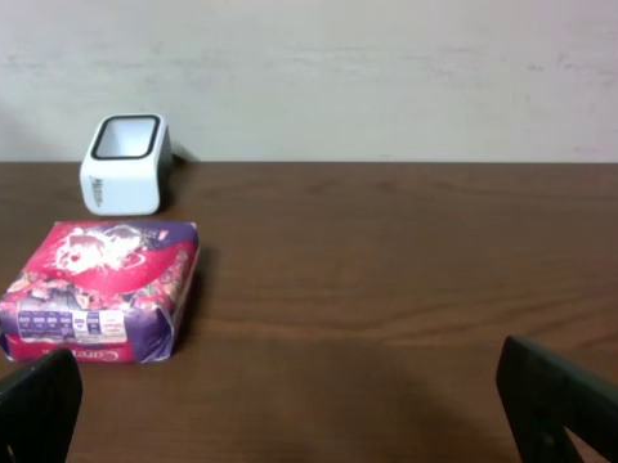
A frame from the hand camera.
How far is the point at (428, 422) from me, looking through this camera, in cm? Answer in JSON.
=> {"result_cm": 26.1}
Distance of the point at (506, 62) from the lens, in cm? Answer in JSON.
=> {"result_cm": 52.8}
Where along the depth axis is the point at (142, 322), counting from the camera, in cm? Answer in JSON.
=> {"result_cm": 26.9}
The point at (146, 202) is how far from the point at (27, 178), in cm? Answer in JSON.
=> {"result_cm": 23.6}
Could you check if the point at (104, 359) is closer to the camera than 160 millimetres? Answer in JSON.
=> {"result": false}
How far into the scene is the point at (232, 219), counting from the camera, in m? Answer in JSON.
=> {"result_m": 0.464}
